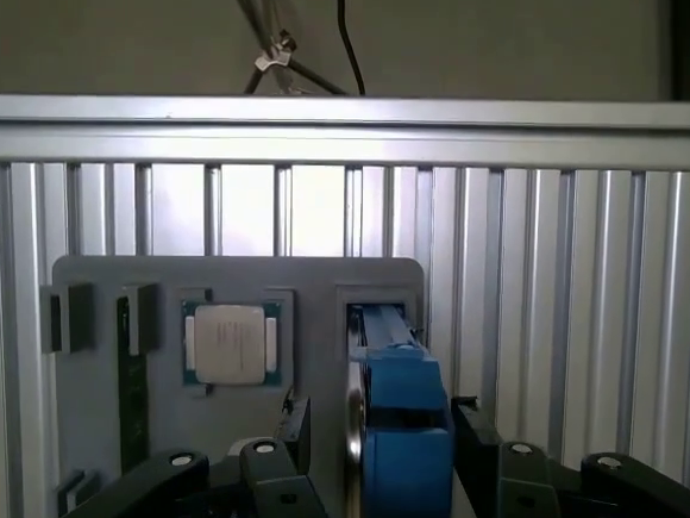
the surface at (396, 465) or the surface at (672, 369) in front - the surface at (396, 465)
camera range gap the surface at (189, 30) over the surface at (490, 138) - 77.4 cm
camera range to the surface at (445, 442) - 10.1 cm
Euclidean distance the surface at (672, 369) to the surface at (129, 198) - 32.6 cm
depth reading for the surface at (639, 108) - 25.8 cm
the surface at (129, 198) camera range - 26.2 cm
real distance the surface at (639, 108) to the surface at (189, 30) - 102.3 cm
